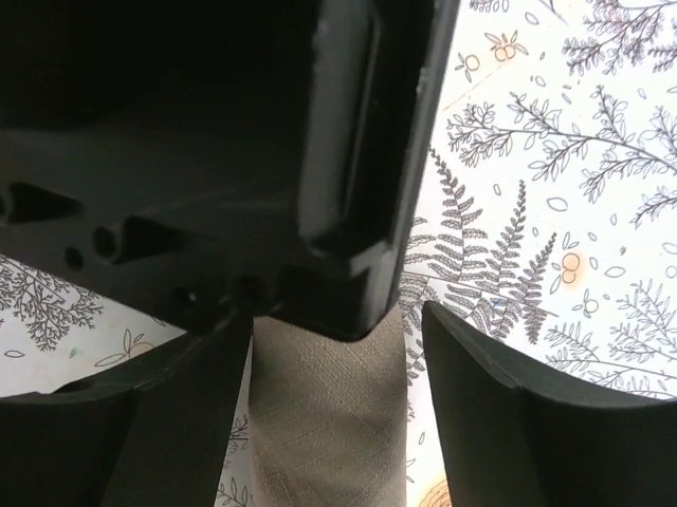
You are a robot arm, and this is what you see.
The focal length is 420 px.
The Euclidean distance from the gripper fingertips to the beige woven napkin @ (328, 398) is 3.1 cm.
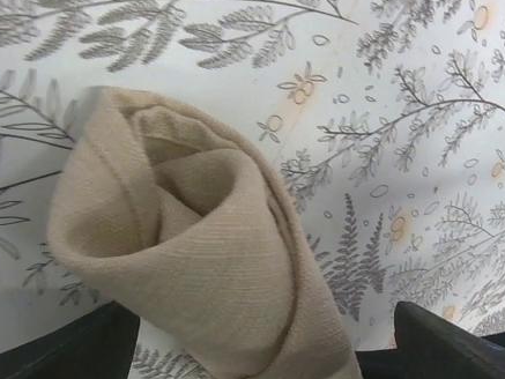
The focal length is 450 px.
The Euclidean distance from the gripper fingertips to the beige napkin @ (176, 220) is 4.5 cm.
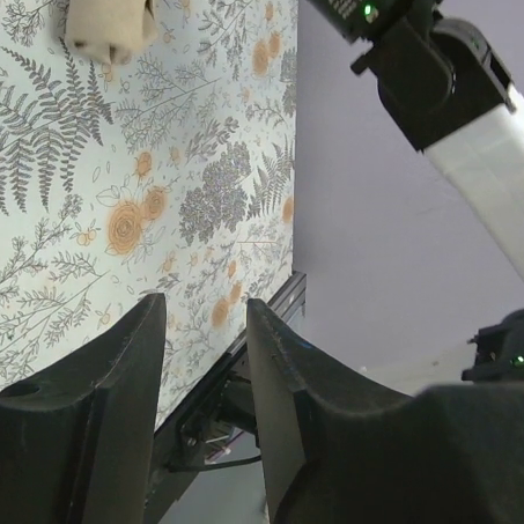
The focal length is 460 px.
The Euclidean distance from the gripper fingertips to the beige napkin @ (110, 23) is 20.8 cm.
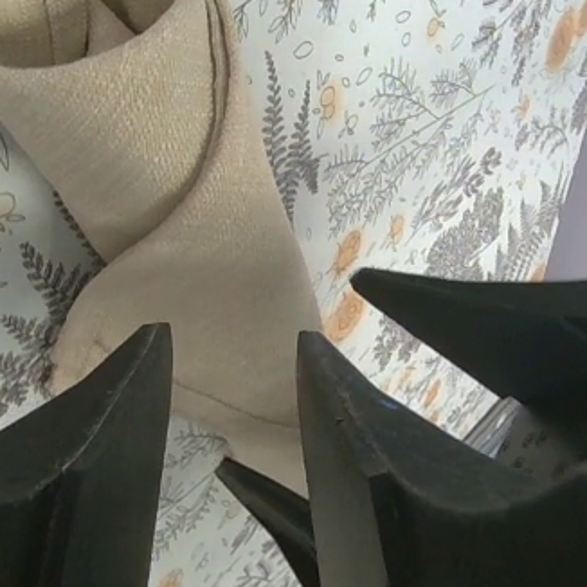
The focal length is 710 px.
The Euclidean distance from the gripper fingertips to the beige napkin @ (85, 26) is 7.8 cm.
